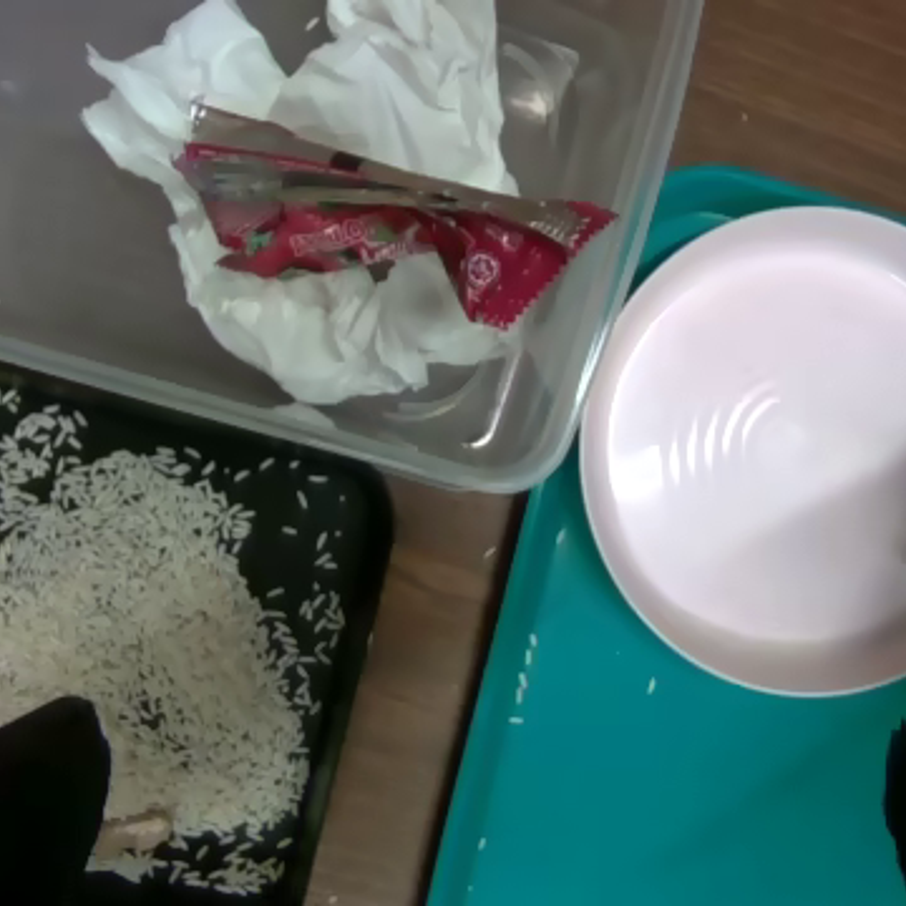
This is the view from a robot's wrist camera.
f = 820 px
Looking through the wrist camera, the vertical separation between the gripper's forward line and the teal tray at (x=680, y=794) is 19.3 centimetres down.
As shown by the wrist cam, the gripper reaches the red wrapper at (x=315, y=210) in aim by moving up.
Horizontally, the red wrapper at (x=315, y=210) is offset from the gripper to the left.
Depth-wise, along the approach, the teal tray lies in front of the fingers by 16.3 centimetres.
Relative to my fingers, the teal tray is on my right.
